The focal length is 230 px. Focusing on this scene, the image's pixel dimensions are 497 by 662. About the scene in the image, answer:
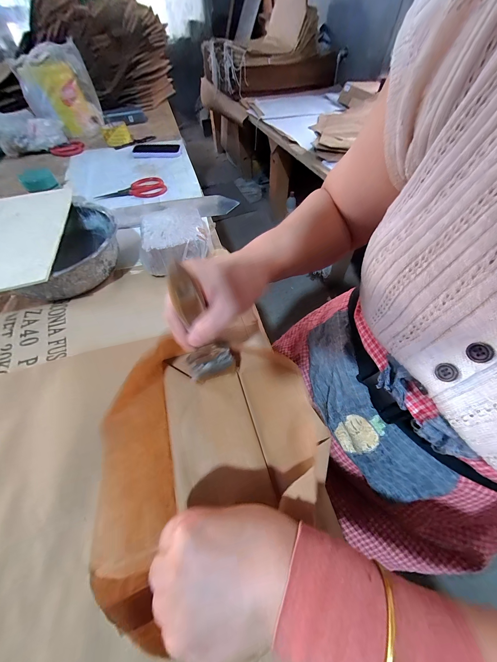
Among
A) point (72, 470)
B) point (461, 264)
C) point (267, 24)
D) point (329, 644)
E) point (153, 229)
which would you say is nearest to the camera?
point (329, 644)

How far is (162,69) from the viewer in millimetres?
1052

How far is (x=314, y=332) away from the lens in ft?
1.17

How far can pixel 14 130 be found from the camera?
2.604 feet

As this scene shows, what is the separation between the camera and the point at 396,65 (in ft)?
0.56

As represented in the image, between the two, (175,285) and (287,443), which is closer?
(175,285)

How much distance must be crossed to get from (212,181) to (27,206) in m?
2.01

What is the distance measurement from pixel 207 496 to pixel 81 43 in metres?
1.83

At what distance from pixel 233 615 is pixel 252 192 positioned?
2226 millimetres

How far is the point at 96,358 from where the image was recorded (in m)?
0.33

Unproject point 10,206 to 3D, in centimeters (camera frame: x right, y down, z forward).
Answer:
(-46.0, -24.1, 45.3)

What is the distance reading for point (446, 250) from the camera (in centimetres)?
15.8

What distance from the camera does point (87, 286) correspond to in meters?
0.40

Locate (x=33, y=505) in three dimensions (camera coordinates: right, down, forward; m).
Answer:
(-0.217, 0.176, 0.236)

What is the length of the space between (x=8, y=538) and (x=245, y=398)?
0.843 feet

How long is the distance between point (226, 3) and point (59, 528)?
2.83 metres

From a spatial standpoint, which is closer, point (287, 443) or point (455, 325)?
point (455, 325)

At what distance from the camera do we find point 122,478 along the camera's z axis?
0.653 ft

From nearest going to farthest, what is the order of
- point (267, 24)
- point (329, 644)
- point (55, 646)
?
point (329, 644) < point (55, 646) < point (267, 24)

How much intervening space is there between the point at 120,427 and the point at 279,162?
1592 mm

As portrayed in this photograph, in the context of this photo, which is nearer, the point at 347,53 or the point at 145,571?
the point at 145,571

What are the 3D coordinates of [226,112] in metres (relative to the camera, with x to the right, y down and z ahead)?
(-0.168, -1.633, 1.754)

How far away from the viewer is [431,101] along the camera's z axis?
154mm
